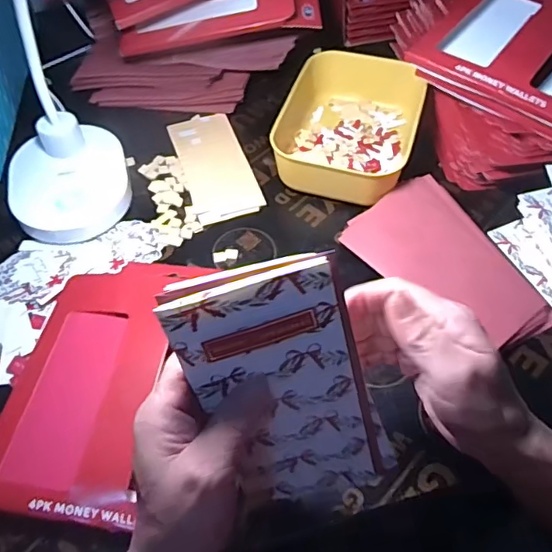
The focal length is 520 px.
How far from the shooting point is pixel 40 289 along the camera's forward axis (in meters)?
0.493

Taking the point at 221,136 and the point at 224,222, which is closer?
the point at 224,222

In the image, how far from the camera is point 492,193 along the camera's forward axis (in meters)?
0.555

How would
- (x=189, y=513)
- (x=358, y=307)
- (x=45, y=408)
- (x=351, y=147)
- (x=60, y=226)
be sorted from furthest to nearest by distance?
(x=351, y=147)
(x=60, y=226)
(x=45, y=408)
(x=358, y=307)
(x=189, y=513)

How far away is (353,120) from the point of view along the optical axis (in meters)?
0.616

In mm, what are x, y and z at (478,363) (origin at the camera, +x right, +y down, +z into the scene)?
(109, 47, 280)

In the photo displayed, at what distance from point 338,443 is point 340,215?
285mm

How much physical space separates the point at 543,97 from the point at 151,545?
489 mm

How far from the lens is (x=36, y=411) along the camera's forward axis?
1.343ft

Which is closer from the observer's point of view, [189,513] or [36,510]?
[189,513]

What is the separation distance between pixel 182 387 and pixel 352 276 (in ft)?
0.850

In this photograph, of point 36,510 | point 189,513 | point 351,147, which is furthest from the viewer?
point 351,147

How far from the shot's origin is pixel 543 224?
1.568ft

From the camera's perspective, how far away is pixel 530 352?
1.471 ft

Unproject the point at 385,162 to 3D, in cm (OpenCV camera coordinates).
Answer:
(12.2, -12.6, 58.3)

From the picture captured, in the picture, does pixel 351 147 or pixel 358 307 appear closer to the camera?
pixel 358 307

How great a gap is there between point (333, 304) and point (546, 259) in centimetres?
31.8

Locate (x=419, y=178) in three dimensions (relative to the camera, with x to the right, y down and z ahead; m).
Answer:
(0.146, -0.100, 0.533)

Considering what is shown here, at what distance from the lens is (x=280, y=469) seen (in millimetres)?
329

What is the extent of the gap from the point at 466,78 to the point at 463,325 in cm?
31.5

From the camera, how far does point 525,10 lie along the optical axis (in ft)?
1.837

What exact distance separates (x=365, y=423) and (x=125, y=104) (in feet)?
1.728

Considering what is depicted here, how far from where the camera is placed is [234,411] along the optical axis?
0.273 metres
